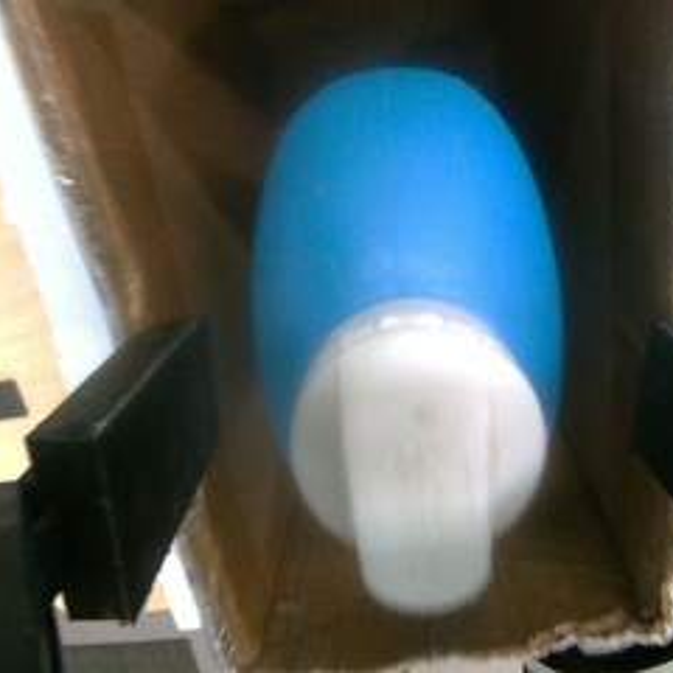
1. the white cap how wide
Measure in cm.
3.2
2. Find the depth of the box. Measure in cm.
13.5
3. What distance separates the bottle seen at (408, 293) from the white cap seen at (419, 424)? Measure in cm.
2.3
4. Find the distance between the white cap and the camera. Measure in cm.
7.0
